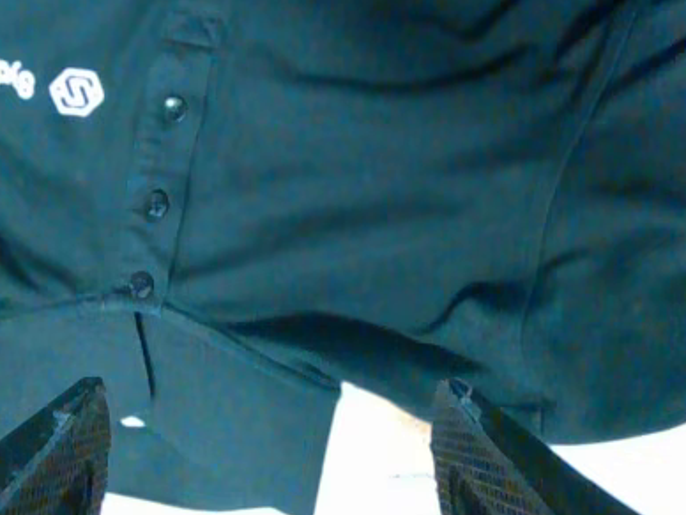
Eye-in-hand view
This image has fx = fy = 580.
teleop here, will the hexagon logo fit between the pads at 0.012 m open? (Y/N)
N

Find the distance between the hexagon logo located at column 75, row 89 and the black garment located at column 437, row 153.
They're about 0.175 m apart.

